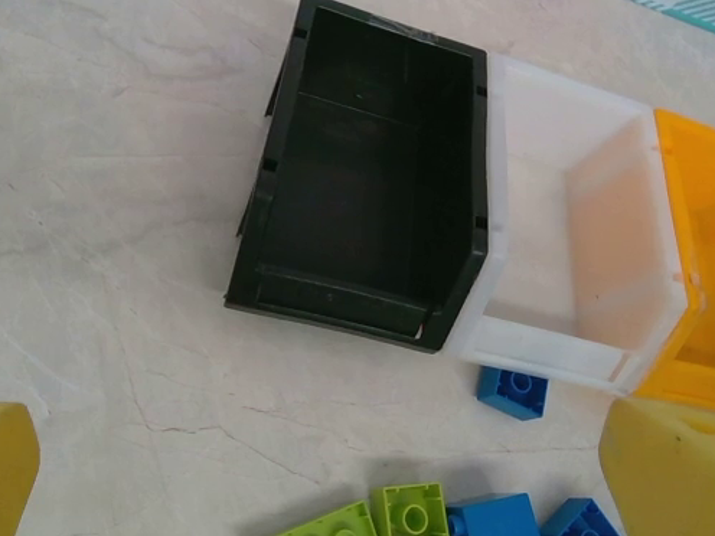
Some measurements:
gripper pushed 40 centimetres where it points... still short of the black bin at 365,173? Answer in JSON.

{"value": false}

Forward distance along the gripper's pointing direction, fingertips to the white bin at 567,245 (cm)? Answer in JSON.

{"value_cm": 28.4}

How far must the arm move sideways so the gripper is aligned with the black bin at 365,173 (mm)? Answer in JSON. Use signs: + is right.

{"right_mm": 35}

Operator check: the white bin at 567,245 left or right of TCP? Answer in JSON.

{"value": "right"}

